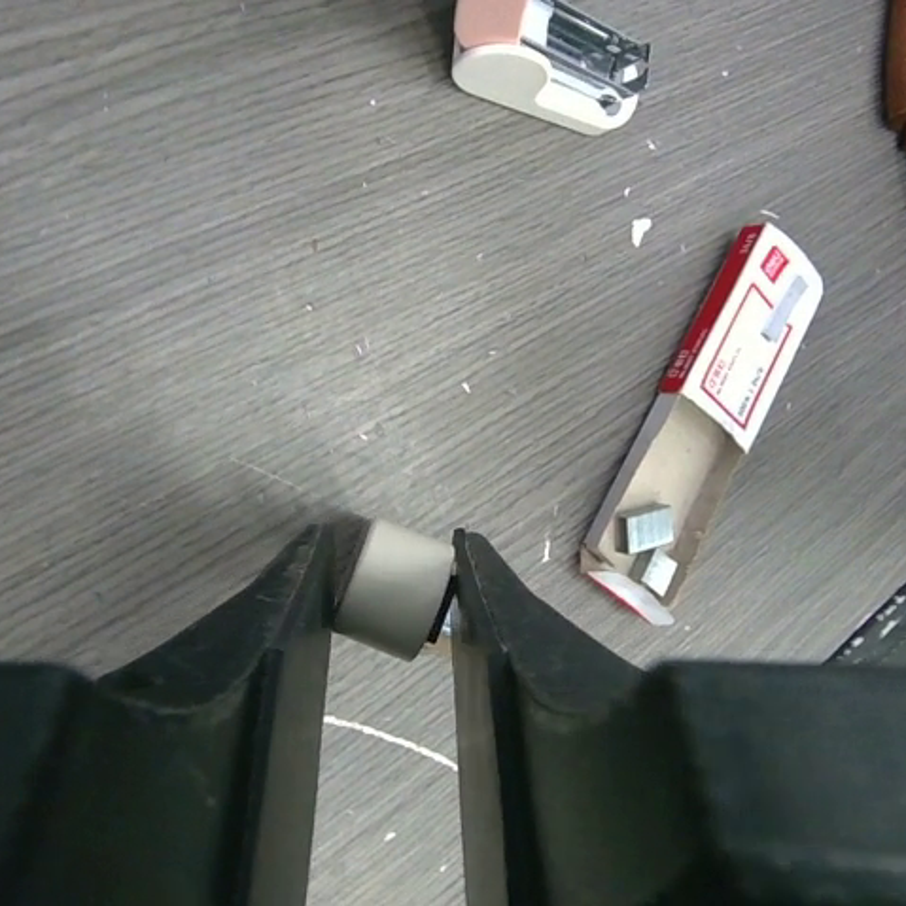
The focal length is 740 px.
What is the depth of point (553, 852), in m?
0.061
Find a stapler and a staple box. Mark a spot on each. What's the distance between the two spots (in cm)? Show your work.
Stapler: pixel (538, 57), depth ≈ 18.3 cm
Staple box: pixel (731, 364), depth ≈ 24.3 cm
Difference across the image ≈ 10.2 cm
Depth difference = 24.3 - 18.3 = 6.0 cm
Straight-line distance = √(difference across the image² + depth difference²) = √(10.2² + 6.0²) = 11.8 cm
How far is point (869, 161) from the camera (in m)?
0.290
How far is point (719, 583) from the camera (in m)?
0.266
